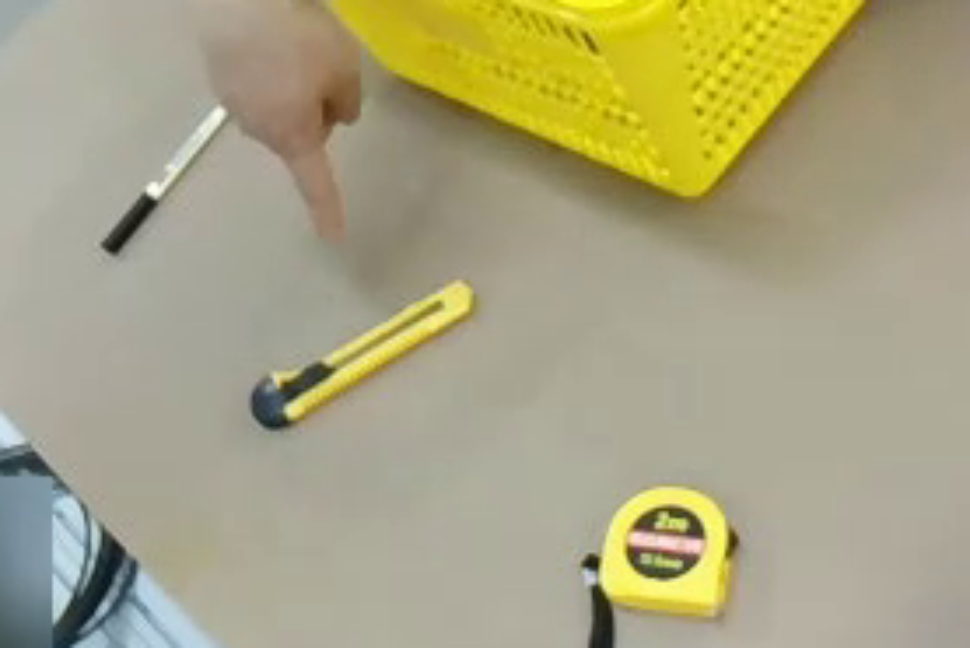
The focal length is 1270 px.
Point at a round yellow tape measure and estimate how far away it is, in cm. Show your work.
Position in the image: (670, 541)
Opposite edges: (593, 600), (728, 526)
Size in pixels = sqrt((728 - 593)^2 + (600 - 526)^2) = 154 px
Physical size: about 7.4 cm
Depth = focal length * physical size / size in pixels = 1270 * 7.4 / 154 = 61.0 cm
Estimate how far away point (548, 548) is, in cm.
62.8
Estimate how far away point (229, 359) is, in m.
0.77
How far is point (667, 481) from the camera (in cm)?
62.8
